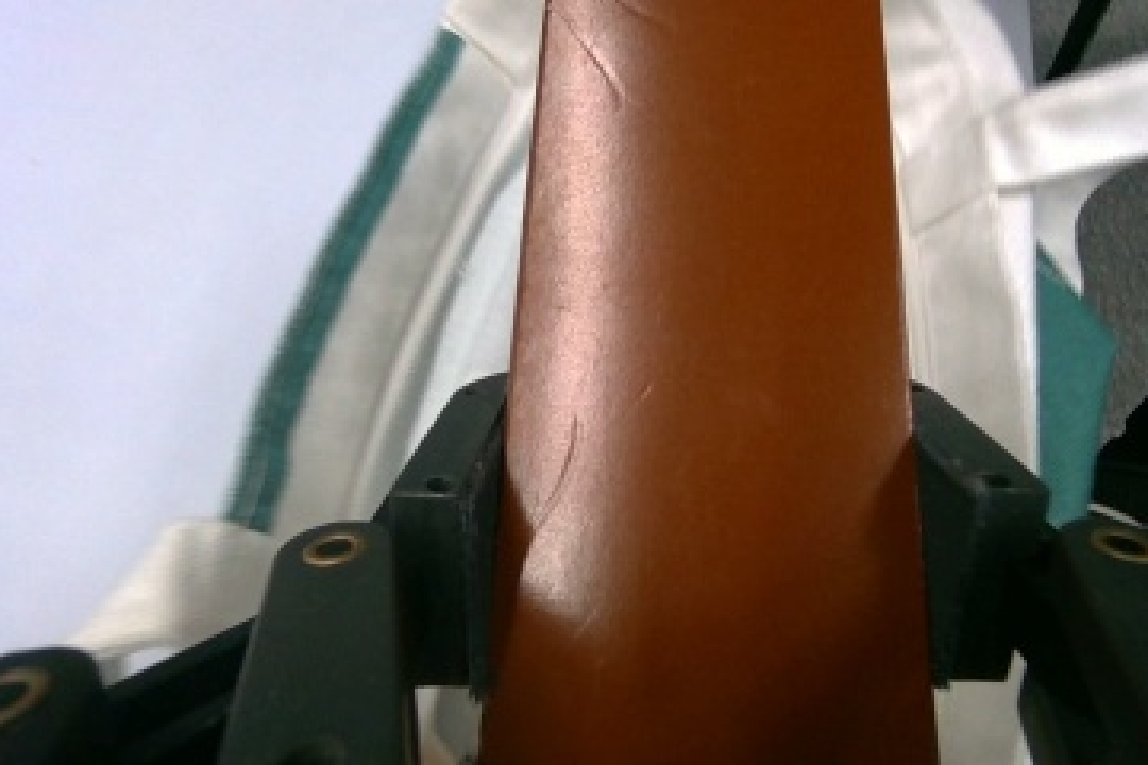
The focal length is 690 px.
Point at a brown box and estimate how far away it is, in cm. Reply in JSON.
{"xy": [712, 396], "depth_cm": 8.3}
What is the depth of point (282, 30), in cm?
30.0
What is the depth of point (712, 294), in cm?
8.6
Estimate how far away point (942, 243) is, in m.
0.197
